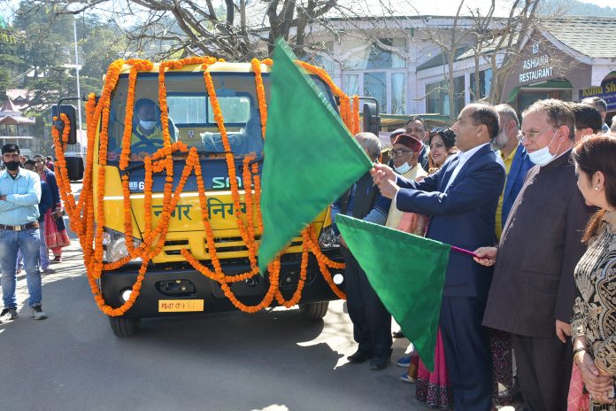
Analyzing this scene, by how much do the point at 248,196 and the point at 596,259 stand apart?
3.10 meters

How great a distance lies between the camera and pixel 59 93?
160ft

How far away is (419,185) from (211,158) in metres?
1.94

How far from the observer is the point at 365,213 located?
15.8ft

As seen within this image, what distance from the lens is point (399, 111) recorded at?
22484 millimetres

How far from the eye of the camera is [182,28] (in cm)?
1259

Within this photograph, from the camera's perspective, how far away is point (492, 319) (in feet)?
11.2

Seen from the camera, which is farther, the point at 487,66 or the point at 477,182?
the point at 487,66

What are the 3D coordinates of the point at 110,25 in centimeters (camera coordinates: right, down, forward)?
(-418, -380, 1289)

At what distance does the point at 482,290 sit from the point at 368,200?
1.29m

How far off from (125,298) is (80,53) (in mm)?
64643

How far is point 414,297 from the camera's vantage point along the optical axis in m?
3.54

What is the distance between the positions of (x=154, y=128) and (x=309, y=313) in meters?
2.42

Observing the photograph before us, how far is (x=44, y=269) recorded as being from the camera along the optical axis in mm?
9789

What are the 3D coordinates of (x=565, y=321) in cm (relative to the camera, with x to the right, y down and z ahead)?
(127, 57, 301)

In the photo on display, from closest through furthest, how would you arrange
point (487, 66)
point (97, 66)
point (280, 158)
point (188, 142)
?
point (280, 158)
point (188, 142)
point (487, 66)
point (97, 66)

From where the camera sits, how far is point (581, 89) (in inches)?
614

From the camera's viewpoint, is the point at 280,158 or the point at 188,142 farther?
the point at 188,142

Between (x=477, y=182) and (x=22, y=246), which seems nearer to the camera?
(x=477, y=182)

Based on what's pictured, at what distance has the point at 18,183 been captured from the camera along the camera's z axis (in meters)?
6.55

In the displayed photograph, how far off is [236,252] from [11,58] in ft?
167

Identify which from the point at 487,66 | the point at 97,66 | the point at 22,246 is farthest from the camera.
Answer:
the point at 97,66

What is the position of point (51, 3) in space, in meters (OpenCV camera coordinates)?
(-5.06, -3.97, 12.05)
